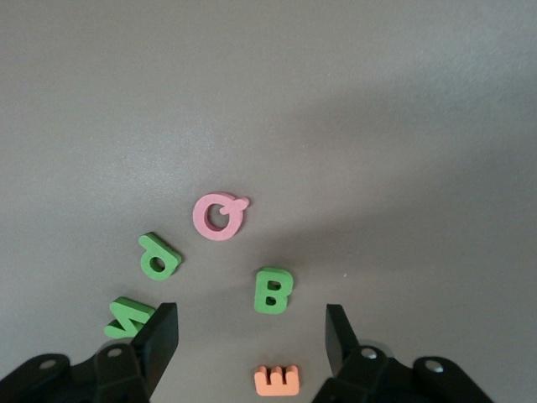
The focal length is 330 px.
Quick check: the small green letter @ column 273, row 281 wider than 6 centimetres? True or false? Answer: false
